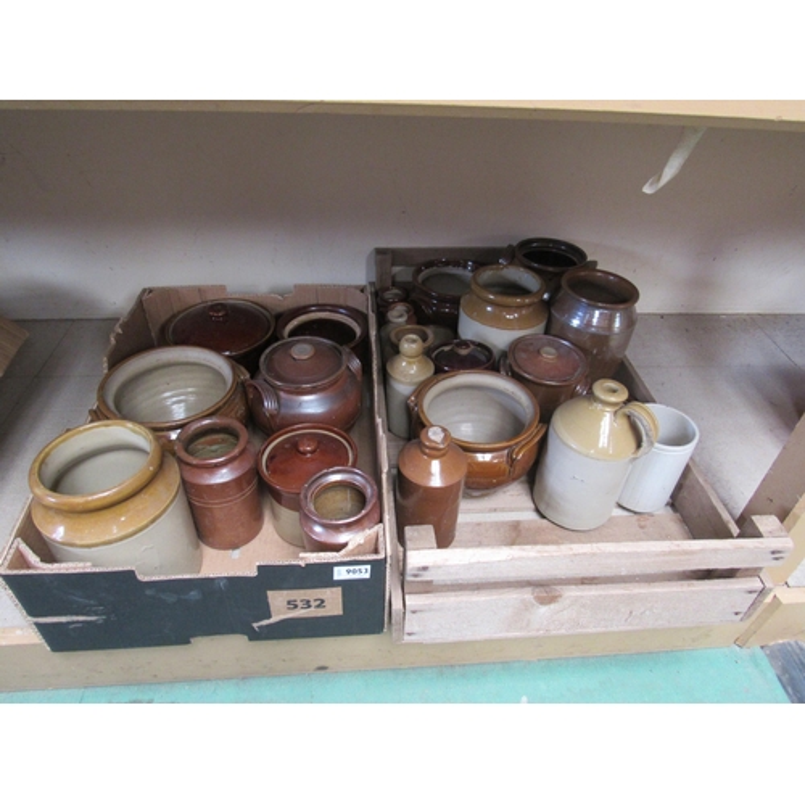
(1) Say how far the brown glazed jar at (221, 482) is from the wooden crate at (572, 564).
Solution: roughly 0.399 metres
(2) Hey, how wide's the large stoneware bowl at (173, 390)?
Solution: roughly 0.197 metres
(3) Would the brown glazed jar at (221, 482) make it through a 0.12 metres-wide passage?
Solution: yes
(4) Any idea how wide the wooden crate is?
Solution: roughly 0.443 metres
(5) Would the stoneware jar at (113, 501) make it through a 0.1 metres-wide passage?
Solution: no
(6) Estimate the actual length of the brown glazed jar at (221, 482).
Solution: roughly 0.154 metres
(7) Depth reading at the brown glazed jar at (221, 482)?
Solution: roughly 0.854 metres
